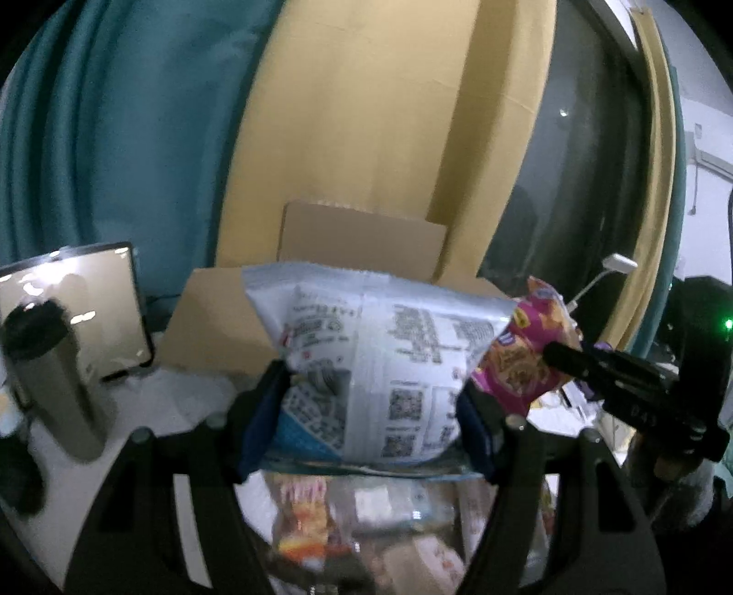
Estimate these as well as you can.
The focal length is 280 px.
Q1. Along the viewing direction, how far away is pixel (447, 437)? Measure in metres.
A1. 0.081 m.

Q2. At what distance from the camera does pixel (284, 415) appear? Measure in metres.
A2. Maybe 0.087 m.

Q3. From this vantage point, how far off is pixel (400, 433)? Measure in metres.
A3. That's 0.079 m.

